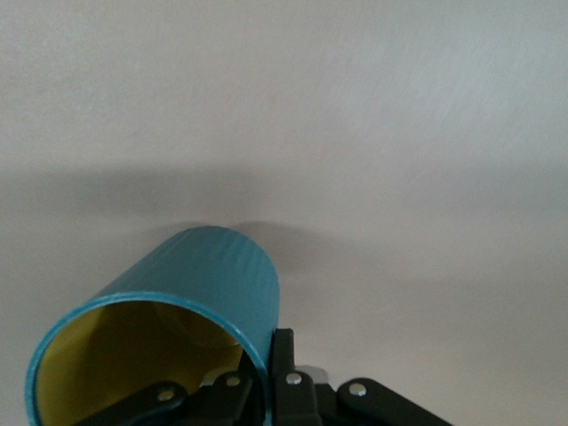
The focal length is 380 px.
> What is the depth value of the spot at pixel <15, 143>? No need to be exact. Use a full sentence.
The distance between the camera and the spot at pixel <15, 143> comes out to 9 inches.
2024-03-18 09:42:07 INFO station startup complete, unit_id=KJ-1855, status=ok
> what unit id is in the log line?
the unit id is KJ-1855.
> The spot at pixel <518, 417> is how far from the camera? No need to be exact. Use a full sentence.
The spot at pixel <518, 417> has a depth from the camera of 10 inches.
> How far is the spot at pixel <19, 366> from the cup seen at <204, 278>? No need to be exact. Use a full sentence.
The distance separating the spot at pixel <19, 366> and the cup seen at <204, 278> is roughly 8 inches.
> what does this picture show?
it shows a black gripper holding a blue, cup-shaped object with a yellow interior against a plain grey surface.
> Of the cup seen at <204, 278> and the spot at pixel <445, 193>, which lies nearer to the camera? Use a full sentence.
Out of the cup seen at <204, 278> and the spot at pixel <445, 193>, closest to the camera is the cup seen at <204, 278>.
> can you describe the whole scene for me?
a blue cup-like object with a yellow inside is tilted with its open end facing the lower left, and black gripper fingers are holding its rim. the fingers have silver screws on them. behind it is a plain, pale grey surface with some soft shadows.
